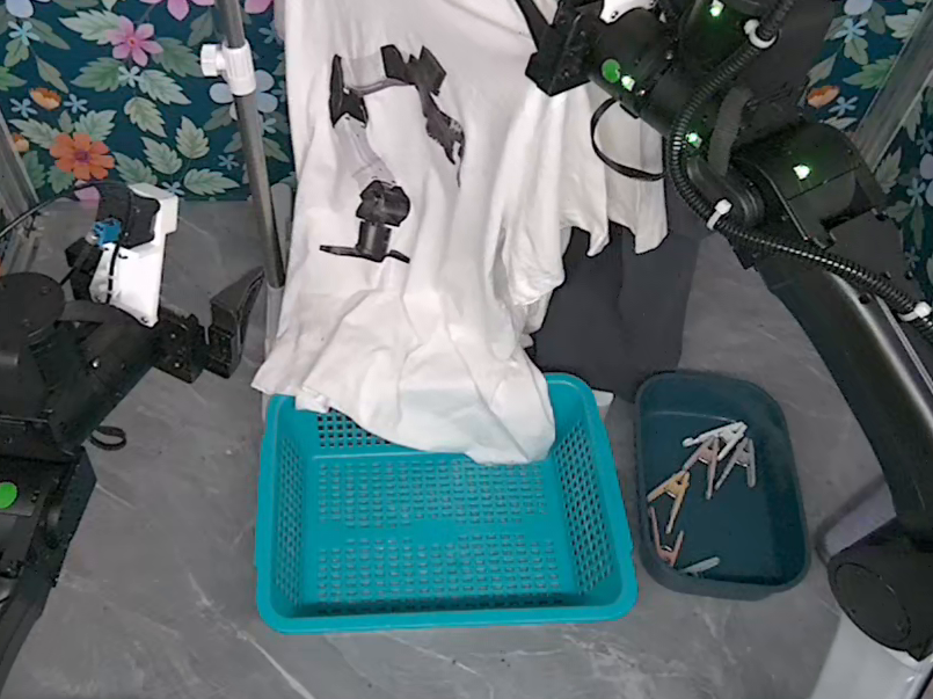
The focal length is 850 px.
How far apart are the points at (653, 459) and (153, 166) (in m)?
0.772
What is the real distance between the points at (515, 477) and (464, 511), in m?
0.073
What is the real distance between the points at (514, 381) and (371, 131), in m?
0.306
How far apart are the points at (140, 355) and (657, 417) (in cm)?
62.3
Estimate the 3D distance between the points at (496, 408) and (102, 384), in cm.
47.0
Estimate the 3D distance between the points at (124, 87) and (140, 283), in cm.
62.1
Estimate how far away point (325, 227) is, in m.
0.964
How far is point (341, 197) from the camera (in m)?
0.948
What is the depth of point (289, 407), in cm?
90.3
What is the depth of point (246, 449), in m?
0.987
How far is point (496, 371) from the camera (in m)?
0.917
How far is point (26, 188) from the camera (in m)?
1.233
